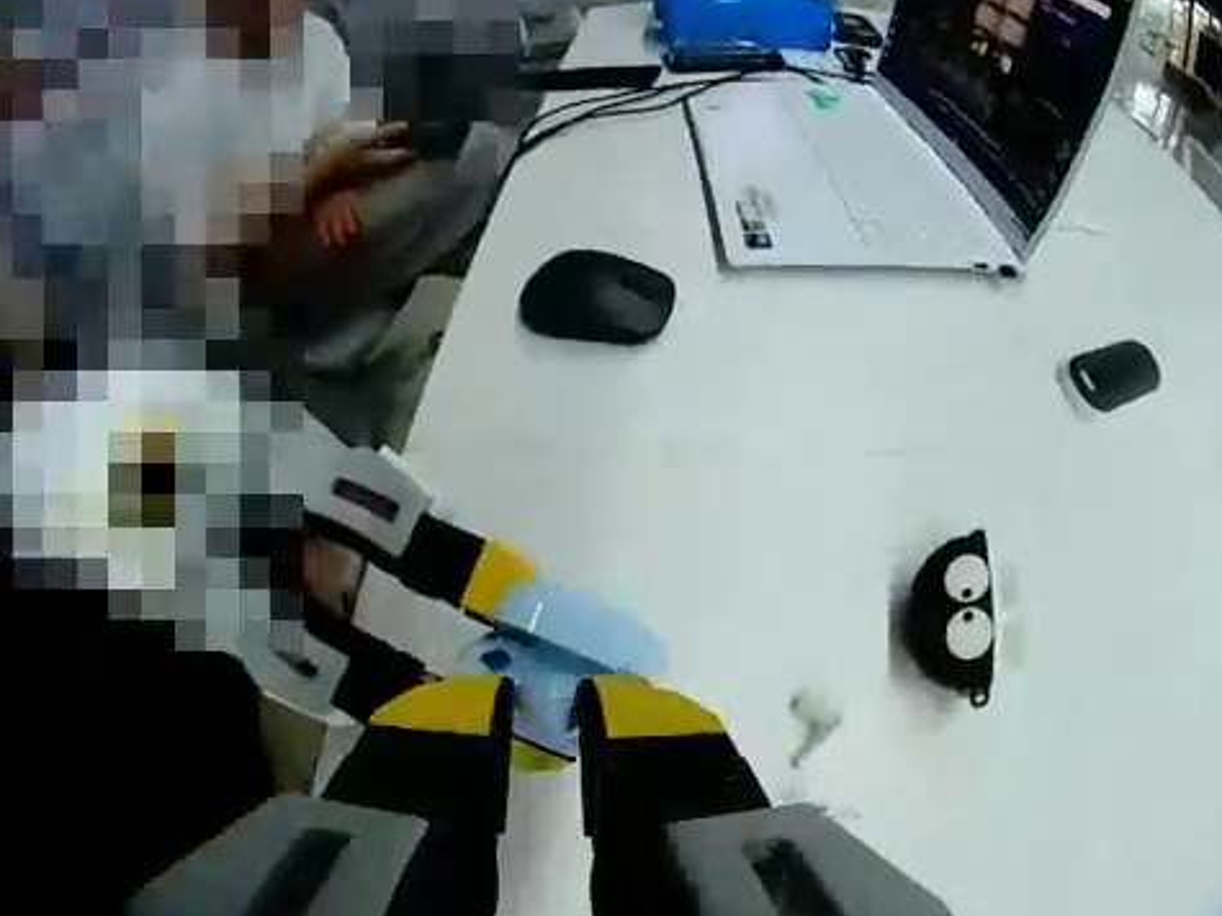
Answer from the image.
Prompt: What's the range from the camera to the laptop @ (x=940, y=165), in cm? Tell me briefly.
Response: Relative to the camera, the laptop @ (x=940, y=165) sits at a depth of 36.0 cm.

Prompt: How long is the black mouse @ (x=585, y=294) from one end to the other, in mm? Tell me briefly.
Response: The estimated length of the black mouse @ (x=585, y=294) is 94 mm.

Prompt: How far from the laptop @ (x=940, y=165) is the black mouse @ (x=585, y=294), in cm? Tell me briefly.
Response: Going straight from the black mouse @ (x=585, y=294) to the laptop @ (x=940, y=165) covers 36.8 cm.

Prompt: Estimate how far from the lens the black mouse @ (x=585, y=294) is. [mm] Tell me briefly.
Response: The camera sees the black mouse @ (x=585, y=294) at a depth of 321 mm.

